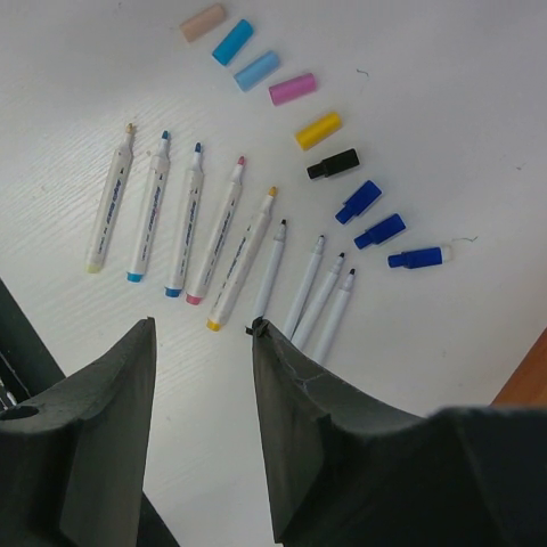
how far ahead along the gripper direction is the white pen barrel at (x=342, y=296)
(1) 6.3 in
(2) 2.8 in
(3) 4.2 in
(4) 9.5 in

(3) 4.2 in

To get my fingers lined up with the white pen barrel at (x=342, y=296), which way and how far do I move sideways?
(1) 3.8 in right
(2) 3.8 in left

(1) 3.8 in right

